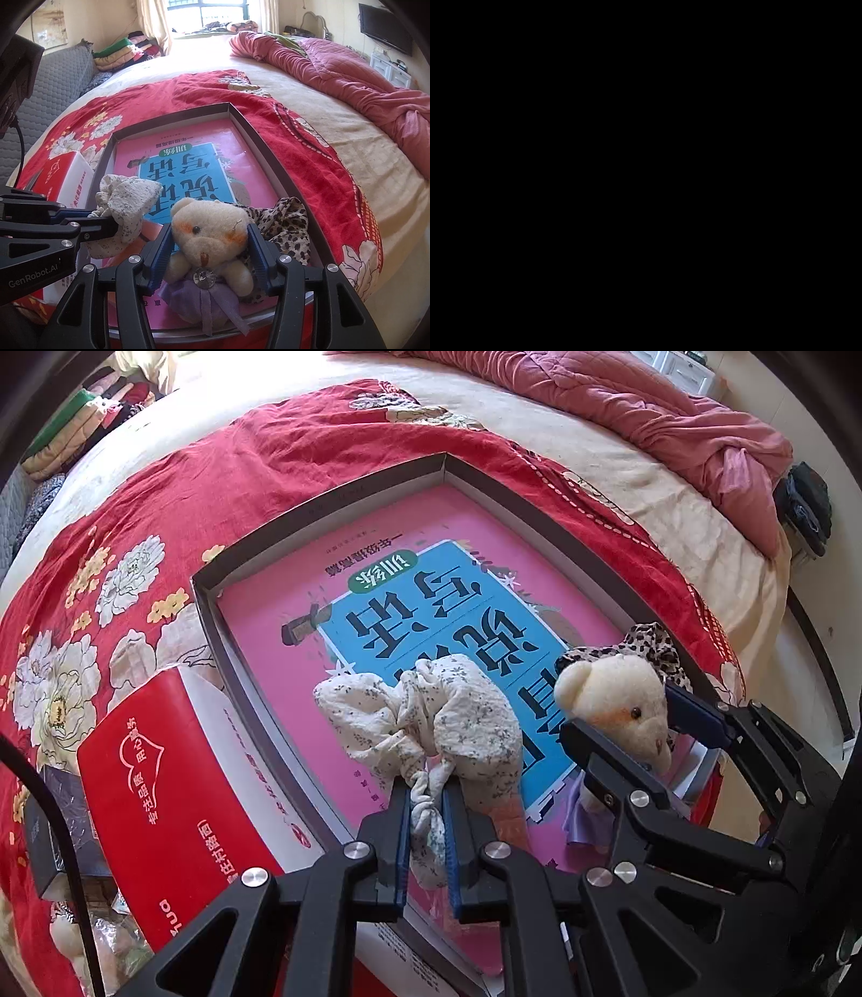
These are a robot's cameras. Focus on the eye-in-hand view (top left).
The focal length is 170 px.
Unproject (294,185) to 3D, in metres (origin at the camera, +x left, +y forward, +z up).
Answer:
(-0.079, 0.145, -0.001)

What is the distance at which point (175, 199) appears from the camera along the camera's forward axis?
0.185 metres

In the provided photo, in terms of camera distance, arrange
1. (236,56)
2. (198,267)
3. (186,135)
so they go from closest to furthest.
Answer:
(198,267) → (186,135) → (236,56)

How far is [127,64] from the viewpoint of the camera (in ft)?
4.159

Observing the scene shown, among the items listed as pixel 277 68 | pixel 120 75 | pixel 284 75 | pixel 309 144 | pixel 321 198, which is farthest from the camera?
pixel 120 75

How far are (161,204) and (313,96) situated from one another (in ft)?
1.599

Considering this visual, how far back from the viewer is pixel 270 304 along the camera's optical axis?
0.105 metres

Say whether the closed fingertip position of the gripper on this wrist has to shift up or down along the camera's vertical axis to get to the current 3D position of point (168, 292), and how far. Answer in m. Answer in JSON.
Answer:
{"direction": "down", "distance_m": 0.037}

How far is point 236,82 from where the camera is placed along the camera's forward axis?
1.461 feet

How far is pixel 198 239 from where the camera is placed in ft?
0.309

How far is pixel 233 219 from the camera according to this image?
0.102 meters

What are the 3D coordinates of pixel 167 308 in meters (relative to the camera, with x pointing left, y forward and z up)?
(0.039, 0.111, -0.109)

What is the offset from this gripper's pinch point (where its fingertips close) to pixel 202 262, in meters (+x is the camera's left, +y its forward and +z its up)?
(0.006, -0.040, -0.010)

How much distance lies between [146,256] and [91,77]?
1.854 metres

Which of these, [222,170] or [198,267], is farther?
[222,170]

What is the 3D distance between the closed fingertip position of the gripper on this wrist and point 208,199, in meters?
0.055

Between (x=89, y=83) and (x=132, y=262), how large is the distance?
1729mm

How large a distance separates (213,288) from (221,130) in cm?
23.3

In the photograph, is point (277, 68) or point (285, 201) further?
point (277, 68)

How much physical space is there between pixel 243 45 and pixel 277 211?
991mm

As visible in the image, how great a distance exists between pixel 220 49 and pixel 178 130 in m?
1.401

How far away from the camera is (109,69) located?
1.219m

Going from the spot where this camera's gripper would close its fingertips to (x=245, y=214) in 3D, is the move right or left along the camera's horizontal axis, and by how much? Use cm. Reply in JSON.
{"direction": "right", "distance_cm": 2.2}

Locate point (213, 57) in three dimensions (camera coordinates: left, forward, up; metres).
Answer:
(-0.012, 0.834, 0.808)

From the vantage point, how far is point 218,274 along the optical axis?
0.311 ft

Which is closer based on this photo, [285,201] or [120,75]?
[285,201]

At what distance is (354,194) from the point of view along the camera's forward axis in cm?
14.9
